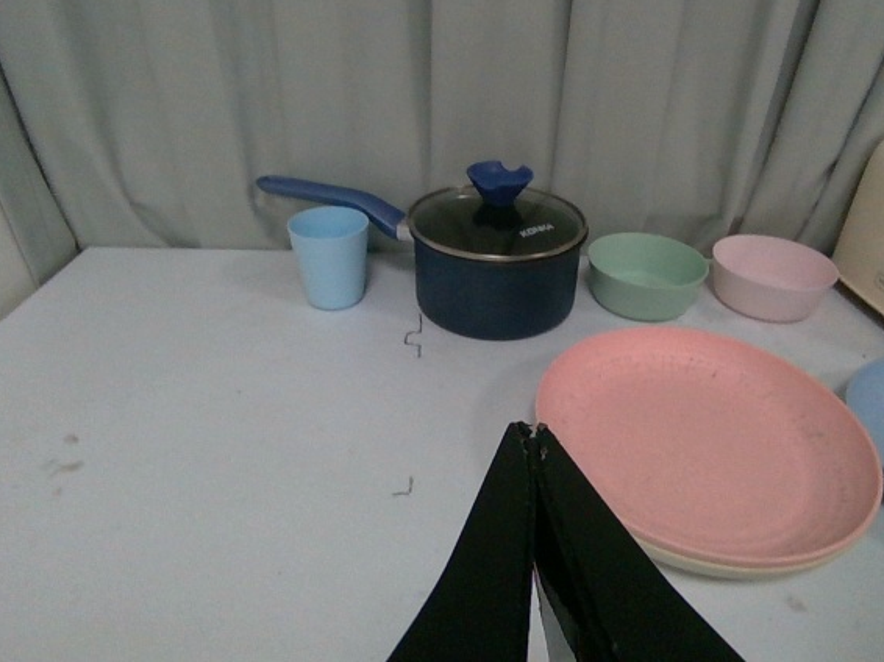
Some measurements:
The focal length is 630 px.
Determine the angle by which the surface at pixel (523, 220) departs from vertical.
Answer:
85 deg
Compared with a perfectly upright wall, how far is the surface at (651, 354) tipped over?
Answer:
49 deg
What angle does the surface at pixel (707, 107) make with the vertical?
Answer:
5 deg
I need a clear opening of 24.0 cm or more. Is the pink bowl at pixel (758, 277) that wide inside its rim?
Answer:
no
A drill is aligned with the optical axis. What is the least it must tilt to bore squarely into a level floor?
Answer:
56 deg
